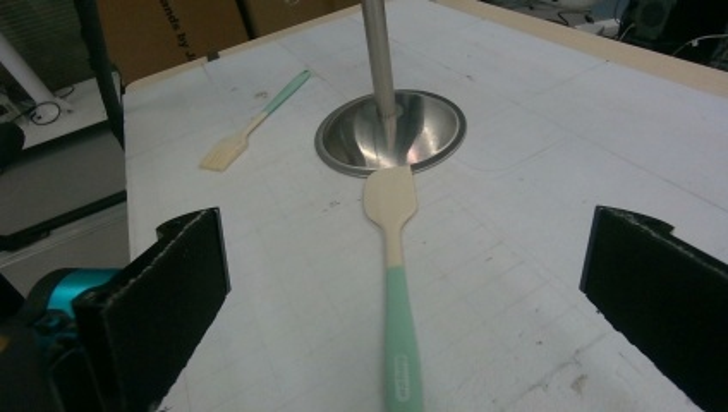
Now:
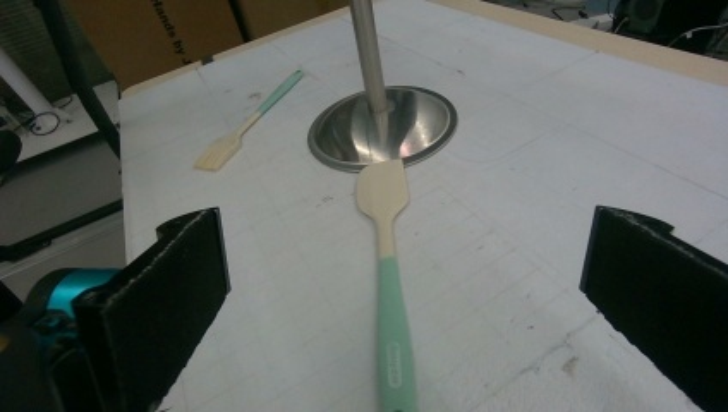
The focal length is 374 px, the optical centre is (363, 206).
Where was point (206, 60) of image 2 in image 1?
[212, 57]
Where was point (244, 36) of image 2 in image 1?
[250, 33]
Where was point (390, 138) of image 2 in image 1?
[398, 143]
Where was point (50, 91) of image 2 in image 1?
[52, 81]
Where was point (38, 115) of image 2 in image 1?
[39, 105]
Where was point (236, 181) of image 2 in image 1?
[241, 182]
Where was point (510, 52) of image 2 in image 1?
[520, 58]
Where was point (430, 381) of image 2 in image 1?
[437, 395]
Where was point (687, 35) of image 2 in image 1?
[693, 43]
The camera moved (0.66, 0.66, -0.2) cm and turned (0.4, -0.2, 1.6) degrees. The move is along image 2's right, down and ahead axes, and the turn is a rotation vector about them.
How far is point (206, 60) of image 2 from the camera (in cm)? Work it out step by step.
In image 1: (212, 57)
Lens distortion: small
Without the rotation = (212, 57) rotated by (-0.4, 0.2, -1.6) degrees = (210, 64)
Disparity in x = 210 − 206 = 4 px, too small to triangulate
Depth by eye ≈ 59.8 cm
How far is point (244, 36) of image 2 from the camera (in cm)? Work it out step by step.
In image 1: (250, 33)
Lens distortion: small
Without the rotation = (250, 33) rotated by (-0.4, 0.2, -1.6) degrees = (247, 40)
Disparity in y = 40 − 36 = 4 px, too small to triangulate
Depth by eye ≈ 163.7 cm
